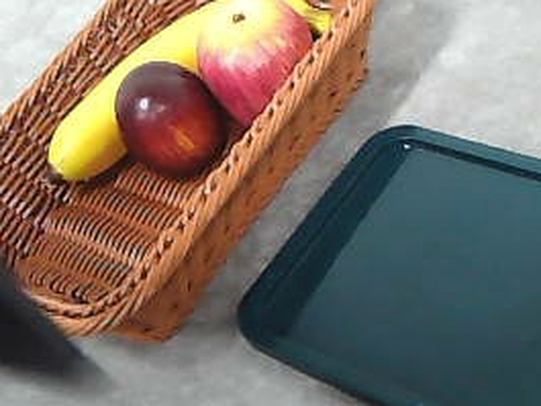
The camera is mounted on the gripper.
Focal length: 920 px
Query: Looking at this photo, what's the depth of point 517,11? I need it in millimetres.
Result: 583 mm
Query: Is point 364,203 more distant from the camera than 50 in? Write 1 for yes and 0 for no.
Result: 0
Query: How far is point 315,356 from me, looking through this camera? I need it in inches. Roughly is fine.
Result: 18 in
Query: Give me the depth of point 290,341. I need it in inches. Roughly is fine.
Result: 19 in
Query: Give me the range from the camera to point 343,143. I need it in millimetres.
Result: 563 mm
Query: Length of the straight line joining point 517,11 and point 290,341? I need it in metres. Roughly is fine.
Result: 0.27 m
